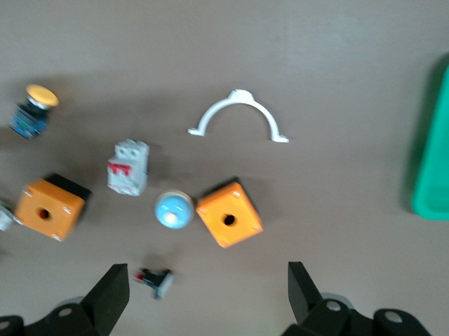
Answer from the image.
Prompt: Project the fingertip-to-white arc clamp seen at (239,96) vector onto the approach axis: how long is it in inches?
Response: 10.2 inches

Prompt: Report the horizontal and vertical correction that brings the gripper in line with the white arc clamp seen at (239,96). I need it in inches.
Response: 1.3 inches right; 5.5 inches up

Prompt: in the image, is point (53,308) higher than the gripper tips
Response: no

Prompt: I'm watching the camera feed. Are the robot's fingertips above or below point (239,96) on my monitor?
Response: below

